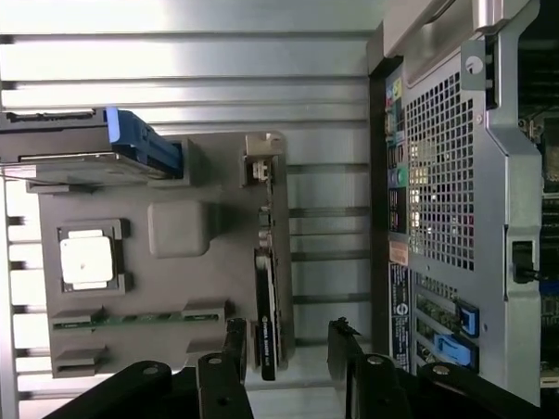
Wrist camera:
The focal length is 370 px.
depth of the gpu at 266,311
Measure in inches. Answer: 9.9 in
The gpu at 266,311 from the tray at 176,228, distance, in inches? Answer: 3.9 in
Point 141,376 nearer to the lens than the tray at 176,228? Answer: Yes
With point 175,238 as zero, what's the depth of point 9,44, in inches? Answer: 5.2 in
Range to point 48,345, in inches? Answer: 12.6 in
Tell me the distance between point 151,271 and point 175,238. Measure in inches. Answer: 6.0 in
